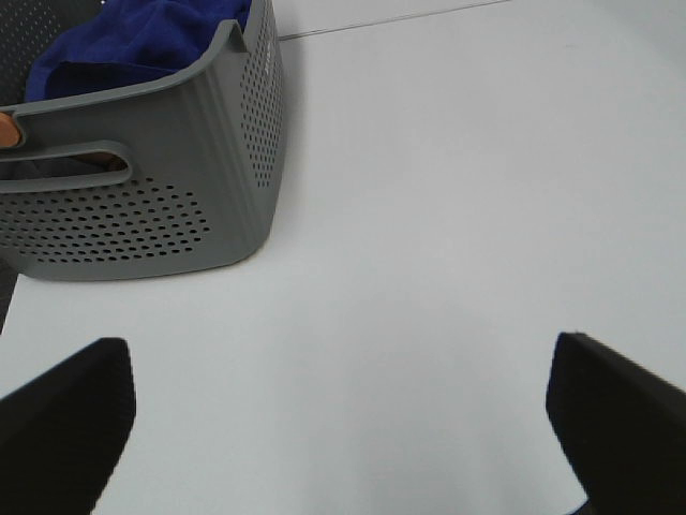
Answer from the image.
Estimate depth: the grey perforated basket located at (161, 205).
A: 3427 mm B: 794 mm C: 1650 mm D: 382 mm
D

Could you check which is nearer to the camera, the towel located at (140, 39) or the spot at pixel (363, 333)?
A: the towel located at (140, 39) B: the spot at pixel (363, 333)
B

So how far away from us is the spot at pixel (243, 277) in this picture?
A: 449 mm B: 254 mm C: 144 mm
A

